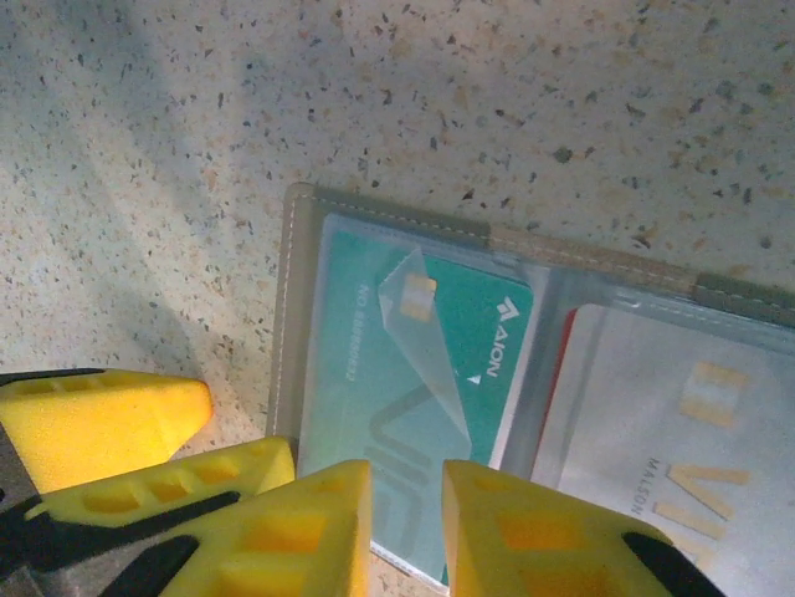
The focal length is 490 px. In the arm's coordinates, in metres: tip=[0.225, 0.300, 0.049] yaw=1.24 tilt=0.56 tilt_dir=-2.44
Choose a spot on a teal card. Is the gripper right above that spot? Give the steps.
Teal card: pixel (417, 335)
Spot straight below the gripper: (463, 426)
Offset right in the picture ~ -0.013 m
Offset up in the picture ~ 0.021 m
Picture right, in the arm's axes = (cos(yaw), sin(yaw)) = (cos(1.24), sin(1.24)) = (0.325, 0.946)
Picture up, in the arm's axes = (-sin(yaw), cos(yaw)) = (-0.946, 0.325)
Move = offset right * picture right + offset up * picture up = -0.013 * (0.325, 0.946) + 0.021 * (-0.946, 0.325) = (-0.024, -0.005) m
New position = tip + move = (0.225, 0.300) + (-0.024, -0.005) = (0.201, 0.295) m
Distance to move = sqrt((-0.024)**2 + (-0.005)**2) = 0.025 m
Lined up (within 0.02 m)? 0.025 >= 0.02, so no
